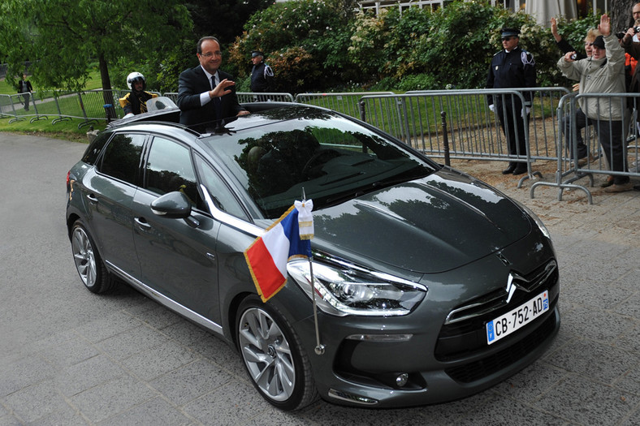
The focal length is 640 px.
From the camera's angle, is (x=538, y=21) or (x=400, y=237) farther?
(x=538, y=21)

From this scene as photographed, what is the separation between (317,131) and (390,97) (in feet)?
16.6

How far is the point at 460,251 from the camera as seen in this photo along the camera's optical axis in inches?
138

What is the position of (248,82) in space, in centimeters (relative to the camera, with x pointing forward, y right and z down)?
(1941, -219, -399)

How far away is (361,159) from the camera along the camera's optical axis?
4.63m

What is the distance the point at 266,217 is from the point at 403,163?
1262mm

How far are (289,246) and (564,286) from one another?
2.81 meters

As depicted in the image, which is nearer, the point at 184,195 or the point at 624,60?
the point at 184,195

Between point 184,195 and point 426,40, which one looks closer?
point 184,195

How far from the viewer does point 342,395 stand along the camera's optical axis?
11.0 feet

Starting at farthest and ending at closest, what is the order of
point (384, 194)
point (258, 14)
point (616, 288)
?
point (258, 14)
point (616, 288)
point (384, 194)

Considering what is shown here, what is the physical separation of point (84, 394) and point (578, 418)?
10.1 ft

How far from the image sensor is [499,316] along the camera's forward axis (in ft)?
11.0

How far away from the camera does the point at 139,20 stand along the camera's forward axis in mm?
17766

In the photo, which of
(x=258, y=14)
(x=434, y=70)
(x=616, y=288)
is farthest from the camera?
(x=258, y=14)

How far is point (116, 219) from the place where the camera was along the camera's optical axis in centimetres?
515

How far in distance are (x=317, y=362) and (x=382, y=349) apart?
0.37 meters

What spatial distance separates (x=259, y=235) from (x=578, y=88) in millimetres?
5822

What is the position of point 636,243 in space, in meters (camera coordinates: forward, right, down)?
(5.79, 2.88, 0.28)

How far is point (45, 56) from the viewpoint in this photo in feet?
58.8

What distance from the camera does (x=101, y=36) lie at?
17.6 m

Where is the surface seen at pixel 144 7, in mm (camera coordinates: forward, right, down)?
(17500, -4811, -5648)

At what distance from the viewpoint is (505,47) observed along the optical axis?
8.77 metres
